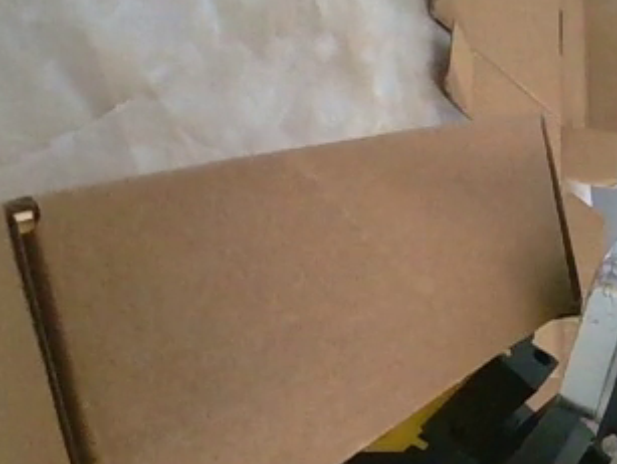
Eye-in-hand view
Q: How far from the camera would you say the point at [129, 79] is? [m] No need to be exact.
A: around 0.29 meters
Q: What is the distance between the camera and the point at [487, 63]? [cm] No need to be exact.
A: around 53 centimeters
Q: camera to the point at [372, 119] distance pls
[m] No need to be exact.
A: around 0.42 meters
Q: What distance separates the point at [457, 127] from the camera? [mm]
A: around 164 millimeters
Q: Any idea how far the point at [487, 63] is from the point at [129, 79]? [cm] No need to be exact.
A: around 30 centimeters
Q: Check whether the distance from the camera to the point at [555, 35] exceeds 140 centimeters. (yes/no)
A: no
